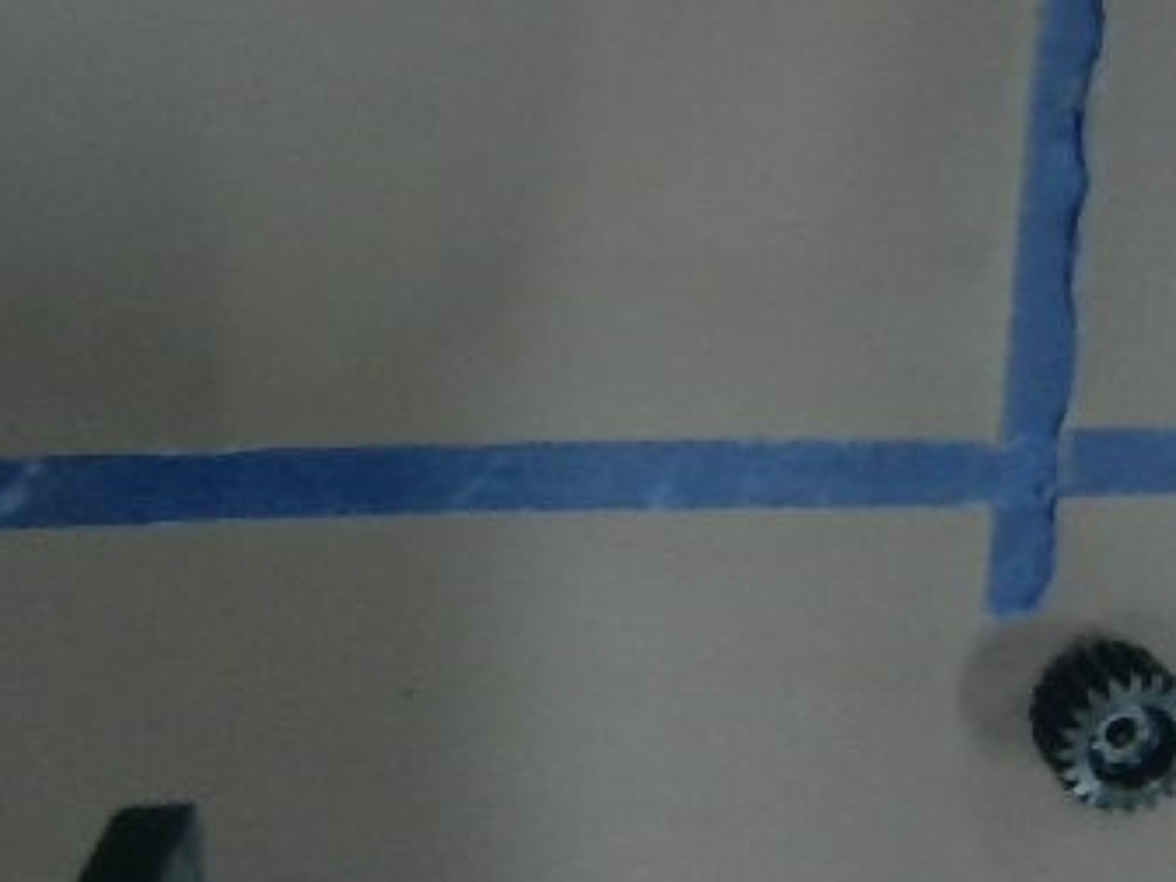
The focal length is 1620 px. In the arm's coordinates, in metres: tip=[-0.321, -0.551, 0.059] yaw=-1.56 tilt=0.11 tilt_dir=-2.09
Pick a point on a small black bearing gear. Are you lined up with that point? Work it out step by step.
Small black bearing gear: pixel (1118, 719)
Where the gripper would land: (608, 583)
Error right in the image ≈ 0.073 m
Error up in the image ≈ -0.023 m
Image right, in the arm's axes = (cos(yaw), sin(yaw)) = (cos(-1.56), sin(-1.56)) = (0.011, -1.000)
Image up, in the arm's axes = (-sin(yaw), cos(yaw)) = (1.000, 0.011)
Move = error right · image right + error up · image up = 0.073 · (0.011, -1.000) + (-0.023) · (1.000, 0.011) = (-0.022, -0.073) m
Target = tip + move = (-0.321, -0.551) + (-0.022, -0.073) = (-0.343, -0.624) m
Length of the move = √((-0.022)² + (-0.073)²) = 0.076 m
Lined up (within 0.02 m)? 0.076 ≥ 0.02, so no
